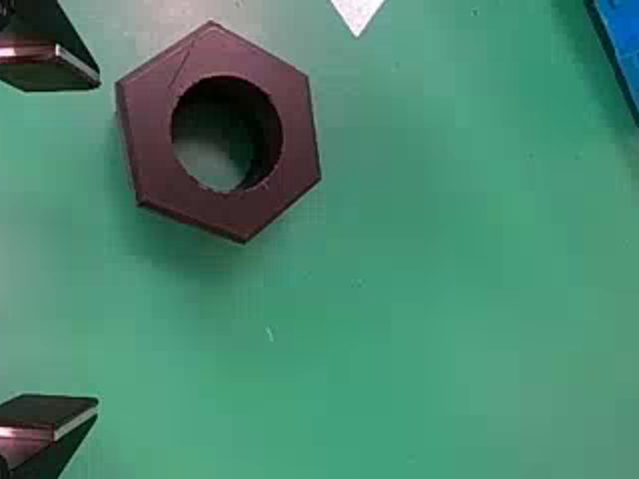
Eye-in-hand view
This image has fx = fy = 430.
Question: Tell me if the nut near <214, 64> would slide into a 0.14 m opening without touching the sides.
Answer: Yep

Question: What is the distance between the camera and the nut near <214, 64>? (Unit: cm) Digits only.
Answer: 19.0

